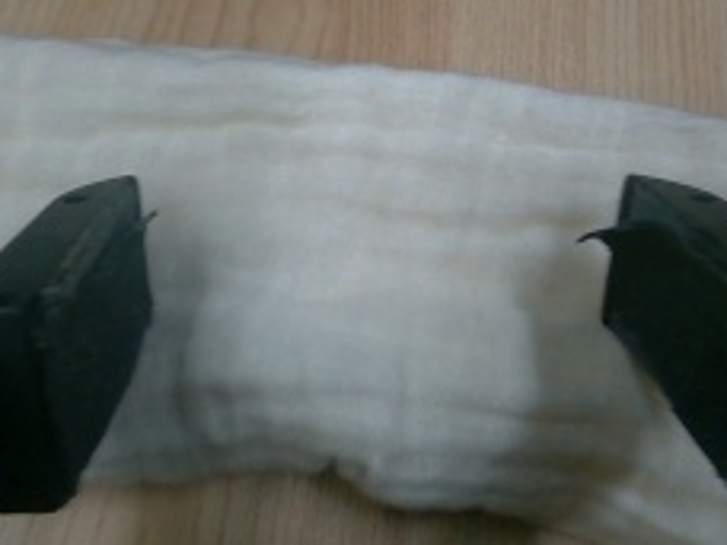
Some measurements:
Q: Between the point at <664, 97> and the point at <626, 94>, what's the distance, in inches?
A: 0.3 inches
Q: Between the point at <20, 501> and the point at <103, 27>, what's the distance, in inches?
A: 3.6 inches
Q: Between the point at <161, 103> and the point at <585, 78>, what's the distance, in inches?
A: 3.3 inches
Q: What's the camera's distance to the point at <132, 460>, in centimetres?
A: 10.3 centimetres
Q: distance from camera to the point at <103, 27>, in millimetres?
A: 125 millimetres
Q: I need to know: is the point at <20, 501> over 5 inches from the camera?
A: No
